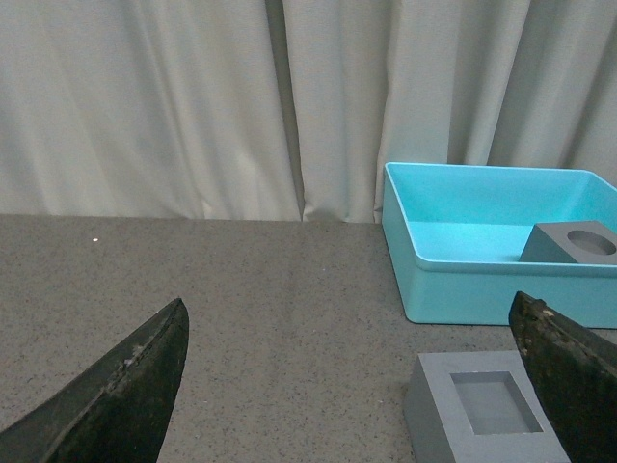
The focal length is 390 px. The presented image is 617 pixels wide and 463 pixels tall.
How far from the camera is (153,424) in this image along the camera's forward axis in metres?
0.081

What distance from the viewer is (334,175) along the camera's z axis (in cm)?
57.5

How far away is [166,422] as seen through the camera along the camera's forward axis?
8.6 centimetres

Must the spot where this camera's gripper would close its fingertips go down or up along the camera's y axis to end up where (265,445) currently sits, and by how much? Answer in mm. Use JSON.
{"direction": "down", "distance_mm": 158}

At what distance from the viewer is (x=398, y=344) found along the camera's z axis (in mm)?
426

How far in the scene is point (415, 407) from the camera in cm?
32.2

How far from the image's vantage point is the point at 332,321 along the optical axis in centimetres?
45.3

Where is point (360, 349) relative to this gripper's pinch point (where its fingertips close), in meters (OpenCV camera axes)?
(0.048, 0.101, 0.317)

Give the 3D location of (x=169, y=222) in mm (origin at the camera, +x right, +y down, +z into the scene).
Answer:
(-226, -24, 626)

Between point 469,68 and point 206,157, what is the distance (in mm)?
392

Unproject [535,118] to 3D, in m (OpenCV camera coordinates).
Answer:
(0.334, -0.174, 0.558)

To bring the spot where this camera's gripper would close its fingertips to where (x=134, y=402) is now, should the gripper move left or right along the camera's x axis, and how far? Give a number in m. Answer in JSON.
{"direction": "left", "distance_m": 0.042}

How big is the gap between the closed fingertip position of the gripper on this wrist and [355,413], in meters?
0.295

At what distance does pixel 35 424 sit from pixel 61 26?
0.568 meters

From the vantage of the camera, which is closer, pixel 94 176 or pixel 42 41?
pixel 42 41

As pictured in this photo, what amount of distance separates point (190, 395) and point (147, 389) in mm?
324

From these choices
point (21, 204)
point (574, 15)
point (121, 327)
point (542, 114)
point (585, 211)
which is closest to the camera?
point (121, 327)

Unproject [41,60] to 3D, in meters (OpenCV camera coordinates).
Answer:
(-0.350, -0.233, 0.502)

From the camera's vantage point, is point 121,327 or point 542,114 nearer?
point 121,327

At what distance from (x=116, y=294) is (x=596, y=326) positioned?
1.906 ft

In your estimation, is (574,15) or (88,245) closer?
(574,15)

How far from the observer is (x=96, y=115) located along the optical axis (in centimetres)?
53.2

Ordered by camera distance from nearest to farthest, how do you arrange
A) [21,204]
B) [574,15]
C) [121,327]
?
1. [121,327]
2. [574,15]
3. [21,204]

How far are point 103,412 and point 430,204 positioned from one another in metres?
0.607

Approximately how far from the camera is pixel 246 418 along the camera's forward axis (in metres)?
0.350

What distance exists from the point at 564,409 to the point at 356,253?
487 millimetres

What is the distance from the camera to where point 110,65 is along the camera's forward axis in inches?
19.57
